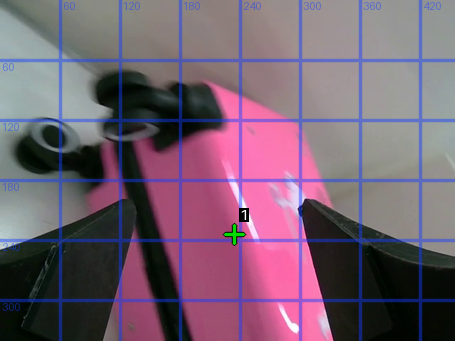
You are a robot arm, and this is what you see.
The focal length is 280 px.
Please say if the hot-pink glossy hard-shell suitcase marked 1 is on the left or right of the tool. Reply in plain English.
It's right for the hot-pink glossy hard-shell suitcase marked 1.
